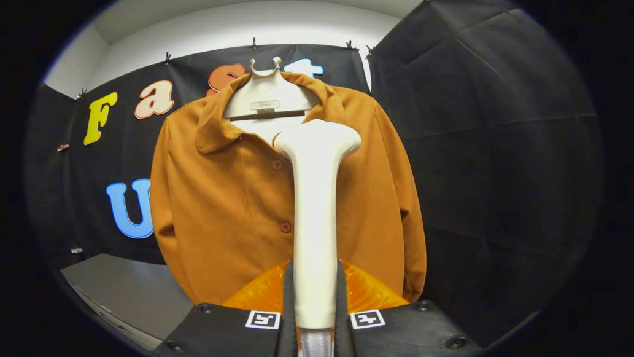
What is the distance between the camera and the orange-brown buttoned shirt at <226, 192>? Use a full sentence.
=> The range from the camera to the orange-brown buttoned shirt at <226, 192> is 26.1 centimetres.
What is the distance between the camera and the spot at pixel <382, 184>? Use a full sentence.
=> The range from the camera to the spot at pixel <382, 184> is 29.6 centimetres.
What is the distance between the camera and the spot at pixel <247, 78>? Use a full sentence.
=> The range from the camera to the spot at pixel <247, 78> is 30.2 centimetres.
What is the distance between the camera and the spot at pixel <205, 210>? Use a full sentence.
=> The range from the camera to the spot at pixel <205, 210> is 25.1 centimetres.
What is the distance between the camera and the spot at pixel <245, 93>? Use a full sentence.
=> The range from the camera to the spot at pixel <245, 93> is 29.9 centimetres.
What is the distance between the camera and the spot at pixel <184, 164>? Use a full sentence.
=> The range from the camera to the spot at pixel <184, 164> is 25.7 centimetres.
